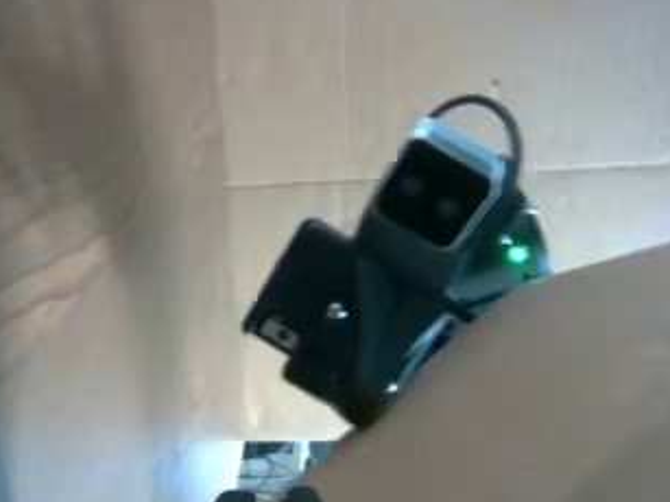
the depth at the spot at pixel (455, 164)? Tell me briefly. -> The spot at pixel (455, 164) sits about 29.4cm away.
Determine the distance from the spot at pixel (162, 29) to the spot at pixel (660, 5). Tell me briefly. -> My estimate is 64.2cm.
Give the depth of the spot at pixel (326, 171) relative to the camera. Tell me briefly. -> Close to 98.5cm.
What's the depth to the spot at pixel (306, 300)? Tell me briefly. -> Close to 31.6cm.
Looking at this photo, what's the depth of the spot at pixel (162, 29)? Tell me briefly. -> It's 62.0cm away.
